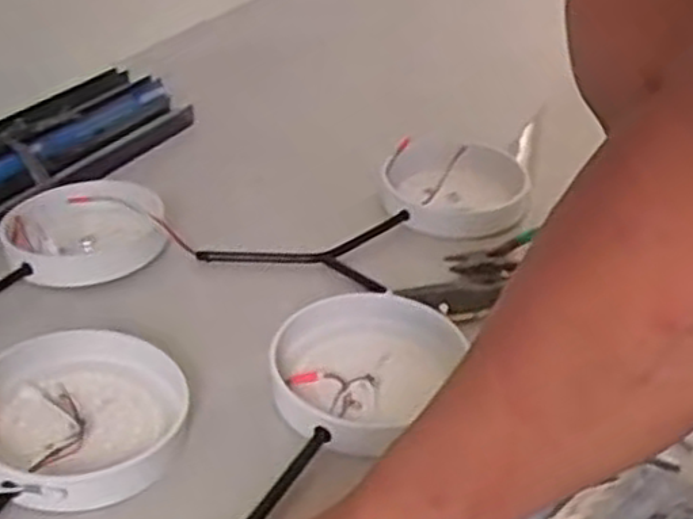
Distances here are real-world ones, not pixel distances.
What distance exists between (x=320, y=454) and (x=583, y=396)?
0.325m

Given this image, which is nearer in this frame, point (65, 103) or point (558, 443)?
point (558, 443)

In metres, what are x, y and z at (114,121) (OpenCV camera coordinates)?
(-0.250, -0.149, 0.994)

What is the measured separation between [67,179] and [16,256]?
0.541ft

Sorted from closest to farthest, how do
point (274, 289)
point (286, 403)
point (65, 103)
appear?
point (286, 403) < point (274, 289) < point (65, 103)

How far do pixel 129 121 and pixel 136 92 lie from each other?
1.80 inches

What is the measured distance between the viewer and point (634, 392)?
33.9 centimetres

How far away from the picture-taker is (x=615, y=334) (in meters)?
0.333

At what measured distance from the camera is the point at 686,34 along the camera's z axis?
1.095 feet

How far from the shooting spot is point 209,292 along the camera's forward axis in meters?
0.821

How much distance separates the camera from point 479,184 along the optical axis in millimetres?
980

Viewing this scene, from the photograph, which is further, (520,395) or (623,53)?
(623,53)

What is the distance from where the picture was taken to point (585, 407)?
0.346 m

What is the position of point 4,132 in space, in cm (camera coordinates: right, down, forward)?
(-33.4, -12.5, 89.5)

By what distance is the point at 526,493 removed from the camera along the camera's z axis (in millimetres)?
375

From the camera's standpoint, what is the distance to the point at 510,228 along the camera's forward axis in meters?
0.910

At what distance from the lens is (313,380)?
686 millimetres

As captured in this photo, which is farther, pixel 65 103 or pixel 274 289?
pixel 65 103

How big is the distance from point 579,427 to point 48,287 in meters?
0.547

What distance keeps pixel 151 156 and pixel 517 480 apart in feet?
2.476

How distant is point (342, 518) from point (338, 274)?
0.471 m

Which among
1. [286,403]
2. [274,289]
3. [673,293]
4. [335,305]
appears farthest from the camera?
[274,289]

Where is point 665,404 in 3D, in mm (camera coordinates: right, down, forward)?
(115, 53, 340)
